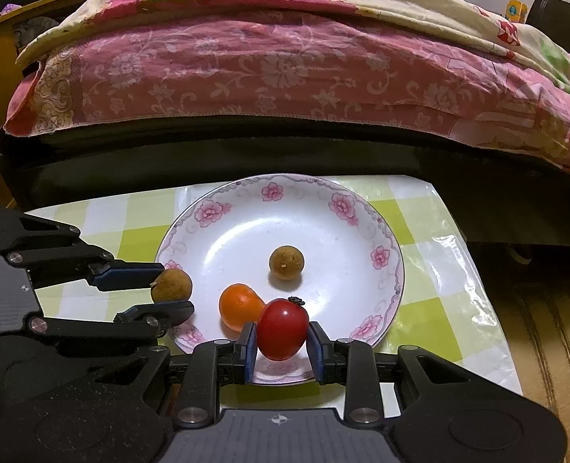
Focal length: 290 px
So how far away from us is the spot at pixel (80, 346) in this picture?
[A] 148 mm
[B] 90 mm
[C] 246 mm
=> B
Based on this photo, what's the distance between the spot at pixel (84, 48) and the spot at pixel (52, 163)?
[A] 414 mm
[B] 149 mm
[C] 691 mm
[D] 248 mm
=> B
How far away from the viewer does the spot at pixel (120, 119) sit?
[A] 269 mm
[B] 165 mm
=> A
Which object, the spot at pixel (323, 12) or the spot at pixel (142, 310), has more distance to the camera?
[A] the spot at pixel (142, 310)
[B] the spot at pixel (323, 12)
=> B
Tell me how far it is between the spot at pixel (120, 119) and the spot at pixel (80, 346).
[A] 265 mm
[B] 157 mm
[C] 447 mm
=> A
